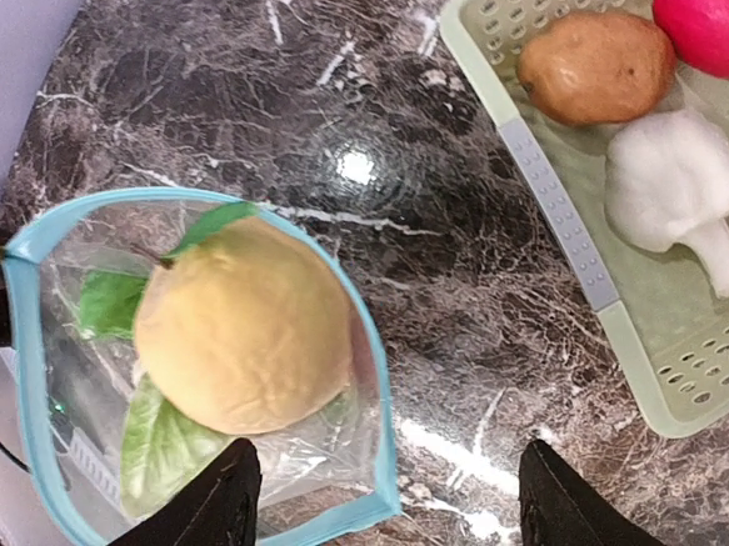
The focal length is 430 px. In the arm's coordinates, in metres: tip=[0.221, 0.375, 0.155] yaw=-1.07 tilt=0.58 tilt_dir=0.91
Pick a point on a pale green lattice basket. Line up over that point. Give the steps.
Pale green lattice basket: at (695, 352)
Spot straight below the gripper: (457, 359)
Offset right in the picture ≈ 0.132 m
Offset up in the picture ≈ 0.003 m
Picture right, in the arm's axes = (cos(yaw), sin(yaw)) = (cos(-1.07), sin(-1.07)) = (0.480, -0.877)
Picture up, in the arm's axes = (-sin(yaw), cos(yaw)) = (0.877, 0.480)
Move = offset right × picture right + offset up × picture up = 0.132 × (0.480, -0.877) + 0.003 × (0.877, 0.480) = (0.066, -0.114) m
New position = tip + move = (0.221, 0.375) + (0.066, -0.114) = (0.287, 0.261) m
Length of the move = √(0.066² + (-0.114)²) = 0.132 m
Lined up to begin with (within 0.02 m)? 0.132 ≥ 0.02, so no
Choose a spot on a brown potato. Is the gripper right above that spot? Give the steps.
Brown potato: at (602, 68)
Spot straight below the gripper: (457, 359)
Offset right in the picture ≈ 0.080 m
Offset up in the picture ≈ 0.141 m
Picture right, in the arm's axes = (cos(yaw), sin(yaw)) = (cos(-1.07), sin(-1.07)) = (0.480, -0.877)
Picture up, in the arm's axes = (-sin(yaw), cos(yaw)) = (0.877, 0.480)
Move = offset right × picture right + offset up × picture up = 0.080 × (0.480, -0.877) + 0.141 × (0.877, 0.480) = (0.162, -0.002) m
New position = tip + move = (0.221, 0.375) + (0.162, -0.002) = (0.383, 0.373) m
Length of the move = √(0.162² + (-0.002)²) = 0.162 m
Lined up (within 0.02 m)? 0.162 ≥ 0.02, so no
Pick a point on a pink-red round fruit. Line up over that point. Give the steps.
Pink-red round fruit: at (713, 1)
Spot straight below the gripper: (457, 359)
Offset right in the picture ≈ 0.148 m
Offset up in the picture ≈ 0.178 m
Picture right, in the arm's axes = (cos(yaw), sin(yaw)) = (cos(-1.07), sin(-1.07)) = (0.480, -0.877)
Picture up, in the arm's axes = (-sin(yaw), cos(yaw)) = (0.877, 0.480)
Move = offset right × picture right + offset up × picture up = 0.148 × (0.480, -0.877) + 0.178 × (0.877, 0.480) = (0.227, -0.044) m
New position = tip + move = (0.221, 0.375) + (0.227, -0.044) = (0.448, 0.331) m
Length of the move = √(0.227² + (-0.044)²) = 0.231 m
Lined up to begin with (within 0.02 m)? 0.231 ≥ 0.02, so no
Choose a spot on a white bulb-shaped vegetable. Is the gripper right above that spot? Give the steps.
White bulb-shaped vegetable: at (673, 170)
Spot straight below the gripper: (457, 359)
Offset right in the picture ≈ 0.115 m
Offset up in the picture ≈ 0.096 m
Picture right, in the arm's axes = (cos(yaw), sin(yaw)) = (cos(-1.07), sin(-1.07)) = (0.480, -0.877)
Picture up, in the arm's axes = (-sin(yaw), cos(yaw)) = (0.877, 0.480)
Move = offset right × picture right + offset up × picture up = 0.115 × (0.480, -0.877) + 0.096 × (0.877, 0.480) = (0.139, -0.055) m
New position = tip + move = (0.221, 0.375) + (0.139, -0.055) = (0.360, 0.320) m
Length of the move = √(0.139² + (-0.055)²) = 0.149 m
Lined up (within 0.02 m)? 0.149 ≥ 0.02, so no
